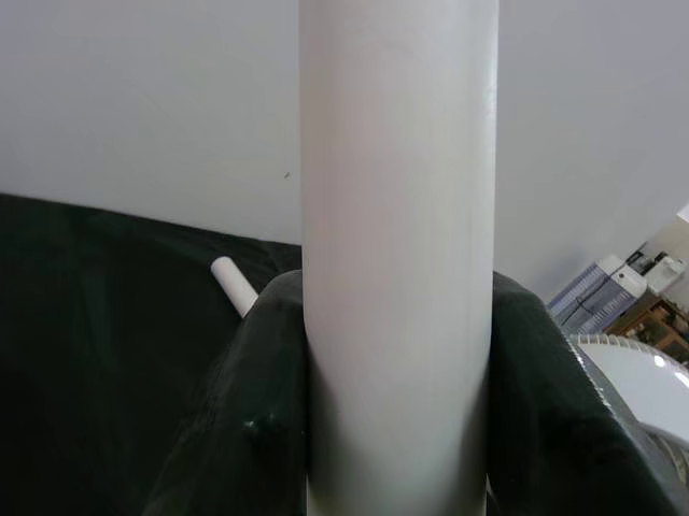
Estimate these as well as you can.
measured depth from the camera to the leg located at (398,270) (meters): 0.061
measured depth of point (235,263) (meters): 0.568
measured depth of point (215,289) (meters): 0.546
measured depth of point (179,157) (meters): 0.477
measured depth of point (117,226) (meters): 0.512
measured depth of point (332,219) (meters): 0.064
